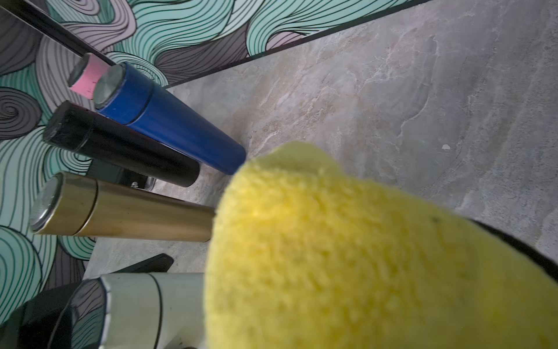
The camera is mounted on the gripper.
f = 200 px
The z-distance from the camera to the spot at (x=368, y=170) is 292 mm.
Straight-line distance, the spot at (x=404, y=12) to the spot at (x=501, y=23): 140 mm.
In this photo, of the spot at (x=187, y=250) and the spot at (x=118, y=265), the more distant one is the spot at (x=118, y=265).
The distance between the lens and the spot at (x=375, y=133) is 304 mm.
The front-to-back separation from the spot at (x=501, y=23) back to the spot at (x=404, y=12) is 75 mm.
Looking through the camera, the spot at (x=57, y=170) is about 543 mm away.
